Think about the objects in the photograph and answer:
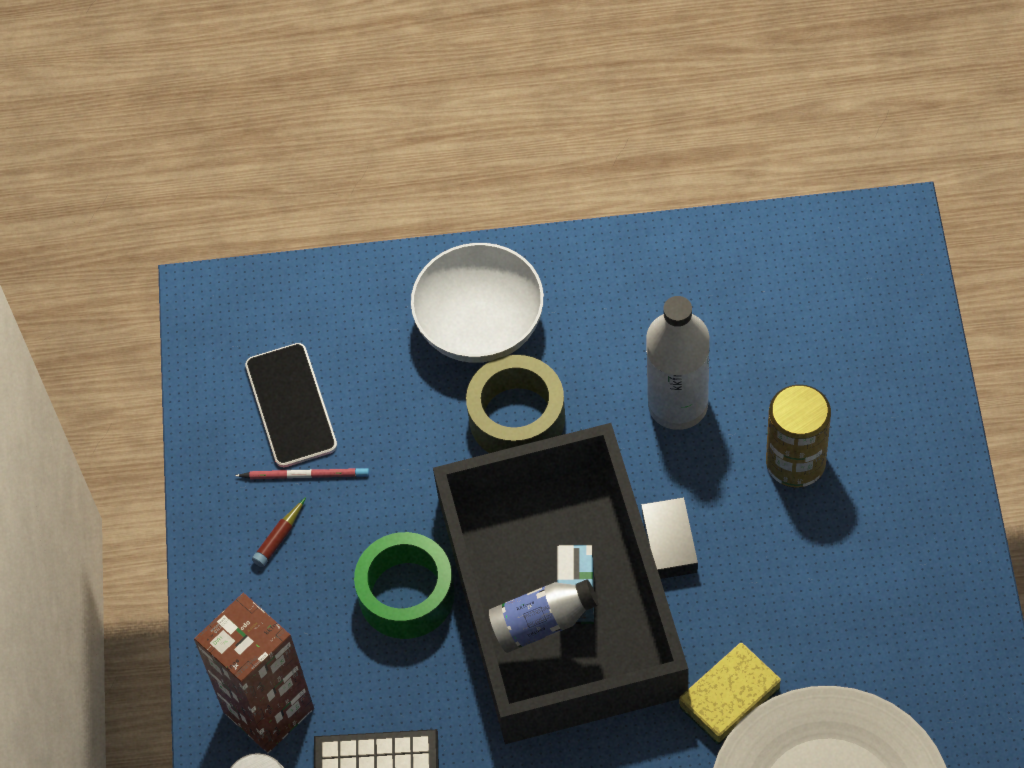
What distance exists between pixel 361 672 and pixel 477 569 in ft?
0.558

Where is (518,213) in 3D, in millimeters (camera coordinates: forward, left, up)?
(3851, -10, 250)

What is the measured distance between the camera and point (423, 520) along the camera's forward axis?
9.477ft

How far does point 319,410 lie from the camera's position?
295.5 centimetres

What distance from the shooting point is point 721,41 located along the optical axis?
13.064ft

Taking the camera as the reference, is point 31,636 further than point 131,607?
No

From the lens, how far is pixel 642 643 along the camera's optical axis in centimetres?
279.9

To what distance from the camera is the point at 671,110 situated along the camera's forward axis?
3.925 meters

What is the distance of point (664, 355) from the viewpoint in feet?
9.179

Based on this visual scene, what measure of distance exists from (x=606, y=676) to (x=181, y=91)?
1.549 meters

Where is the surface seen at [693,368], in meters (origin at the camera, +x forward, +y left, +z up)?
(2.814, -0.195, 0.017)

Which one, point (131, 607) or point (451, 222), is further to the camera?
point (451, 222)

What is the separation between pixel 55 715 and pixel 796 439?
0.988 m

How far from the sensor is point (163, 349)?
301.5 centimetres

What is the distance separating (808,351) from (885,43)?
112.9cm

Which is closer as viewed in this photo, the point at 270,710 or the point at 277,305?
the point at 270,710

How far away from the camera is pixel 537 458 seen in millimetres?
2852

